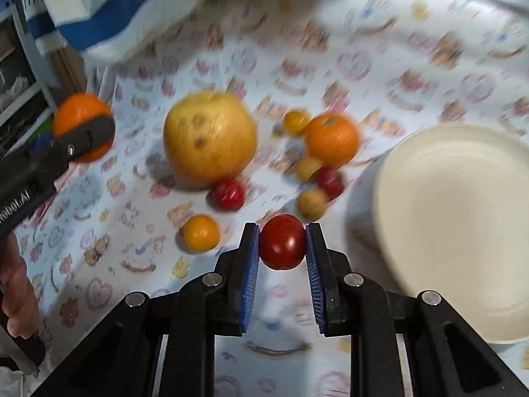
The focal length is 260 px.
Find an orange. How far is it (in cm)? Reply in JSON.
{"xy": [332, 135], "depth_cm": 20.6}
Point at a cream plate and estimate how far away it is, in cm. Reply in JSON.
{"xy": [476, 220], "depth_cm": 15.0}
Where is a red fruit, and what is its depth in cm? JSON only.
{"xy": [283, 235], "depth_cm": 11.1}
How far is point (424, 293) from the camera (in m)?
0.065
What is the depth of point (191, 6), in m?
0.207
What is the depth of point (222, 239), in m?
0.190
